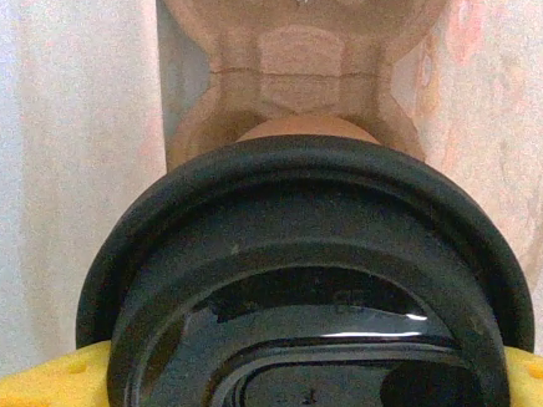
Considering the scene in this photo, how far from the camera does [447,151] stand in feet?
0.589

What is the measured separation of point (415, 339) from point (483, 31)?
0.385 ft

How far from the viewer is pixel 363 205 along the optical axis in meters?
0.077

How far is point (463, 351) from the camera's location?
7.2cm

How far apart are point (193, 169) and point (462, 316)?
0.048m

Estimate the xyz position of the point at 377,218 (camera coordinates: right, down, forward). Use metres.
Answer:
(0.017, 0.002, 0.075)

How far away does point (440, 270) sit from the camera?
70 millimetres

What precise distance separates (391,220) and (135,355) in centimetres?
4.4

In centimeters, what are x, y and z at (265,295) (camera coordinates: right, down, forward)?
(-0.1, 1.4, 7.3)

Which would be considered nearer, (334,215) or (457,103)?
(334,215)

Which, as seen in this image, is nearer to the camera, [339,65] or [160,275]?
[160,275]

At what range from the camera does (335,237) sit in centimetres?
6.9

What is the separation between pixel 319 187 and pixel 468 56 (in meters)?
0.112

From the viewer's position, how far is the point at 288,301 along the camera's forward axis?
73 mm

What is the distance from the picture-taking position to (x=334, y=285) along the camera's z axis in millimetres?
73

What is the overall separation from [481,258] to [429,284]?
21 mm

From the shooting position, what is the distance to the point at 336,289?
73mm

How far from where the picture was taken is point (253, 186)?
0.260ft

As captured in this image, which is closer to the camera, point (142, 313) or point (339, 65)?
point (142, 313)

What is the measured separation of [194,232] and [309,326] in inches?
0.92

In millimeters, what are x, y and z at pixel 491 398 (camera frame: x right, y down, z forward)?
(34, 31, 74)
